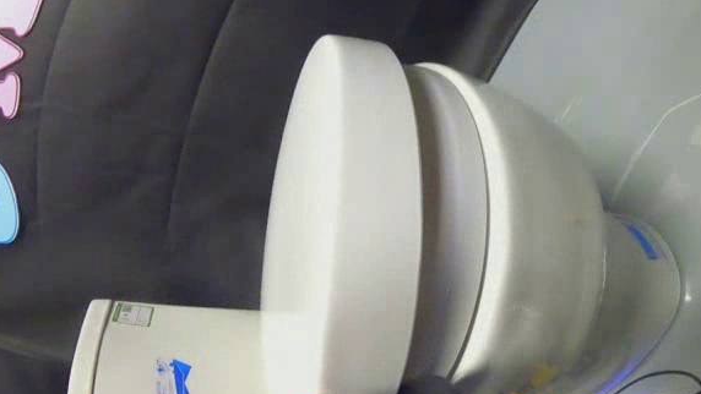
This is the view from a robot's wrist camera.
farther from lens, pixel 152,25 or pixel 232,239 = Pixel 232,239
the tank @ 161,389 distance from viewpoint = 43cm
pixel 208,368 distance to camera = 49cm
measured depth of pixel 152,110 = 79cm
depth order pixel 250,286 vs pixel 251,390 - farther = Pixel 250,286
